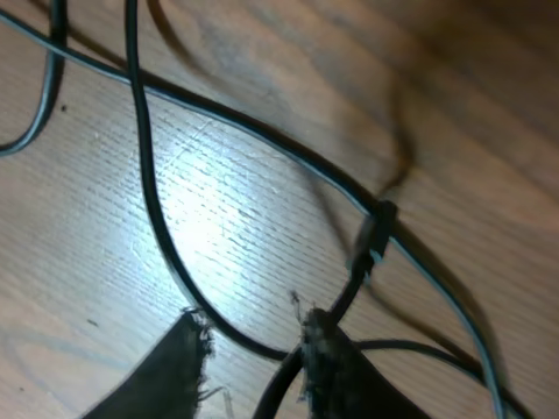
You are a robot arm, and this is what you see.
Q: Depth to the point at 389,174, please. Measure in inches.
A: Approximately 6.1 inches
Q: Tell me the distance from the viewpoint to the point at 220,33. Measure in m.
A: Approximately 0.141 meters
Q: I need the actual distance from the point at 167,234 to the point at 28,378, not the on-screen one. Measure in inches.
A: Approximately 6.6 inches
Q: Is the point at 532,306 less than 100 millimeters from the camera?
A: Nope
